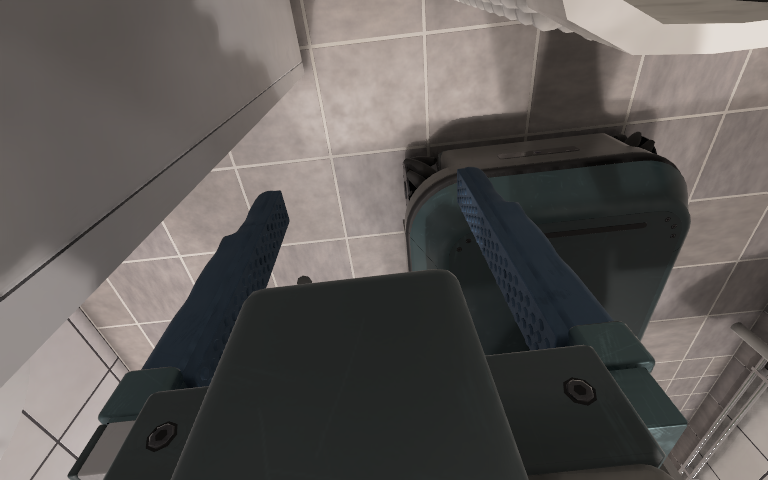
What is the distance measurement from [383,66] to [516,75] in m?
0.25

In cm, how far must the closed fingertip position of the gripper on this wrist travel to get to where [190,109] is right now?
15.1

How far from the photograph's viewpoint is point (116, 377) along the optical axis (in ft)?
3.34

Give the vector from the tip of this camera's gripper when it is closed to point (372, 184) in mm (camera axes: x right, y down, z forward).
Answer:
(-19, -100, 606)

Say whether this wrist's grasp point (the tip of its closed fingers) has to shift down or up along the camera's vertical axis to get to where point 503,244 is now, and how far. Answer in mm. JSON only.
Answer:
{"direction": "down", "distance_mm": 22}

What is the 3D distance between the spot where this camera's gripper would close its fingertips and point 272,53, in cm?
36.9

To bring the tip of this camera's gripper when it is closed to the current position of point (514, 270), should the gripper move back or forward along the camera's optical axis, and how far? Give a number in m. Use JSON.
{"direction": "back", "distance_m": 0.067}

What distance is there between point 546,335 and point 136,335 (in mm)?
1191

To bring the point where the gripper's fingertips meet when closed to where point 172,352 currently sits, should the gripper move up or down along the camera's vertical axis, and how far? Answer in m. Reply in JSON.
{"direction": "down", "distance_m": 0.048}

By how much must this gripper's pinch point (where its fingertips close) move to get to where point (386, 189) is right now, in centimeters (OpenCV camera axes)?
(1.2, -9.0, 61.4)

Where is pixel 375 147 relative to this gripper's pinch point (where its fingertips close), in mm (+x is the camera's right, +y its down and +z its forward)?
(-11, -169, 561)

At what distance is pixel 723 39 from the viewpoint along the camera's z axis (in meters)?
0.12

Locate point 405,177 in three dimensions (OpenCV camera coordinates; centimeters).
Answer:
(4.2, -12.2, 69.0)

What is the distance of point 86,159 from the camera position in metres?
0.15

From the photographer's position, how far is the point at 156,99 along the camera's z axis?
0.646 feet

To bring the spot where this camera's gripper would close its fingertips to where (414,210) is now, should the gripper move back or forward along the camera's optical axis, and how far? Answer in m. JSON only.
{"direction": "forward", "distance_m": 0.437}

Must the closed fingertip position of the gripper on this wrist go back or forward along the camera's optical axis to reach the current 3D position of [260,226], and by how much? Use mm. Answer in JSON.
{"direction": "back", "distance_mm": 32}

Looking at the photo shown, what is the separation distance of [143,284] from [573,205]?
3.210 ft

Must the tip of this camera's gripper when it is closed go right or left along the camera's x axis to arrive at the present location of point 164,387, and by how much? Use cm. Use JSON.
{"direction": "left", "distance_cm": 4.0}

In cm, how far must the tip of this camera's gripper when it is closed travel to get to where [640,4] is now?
16.8
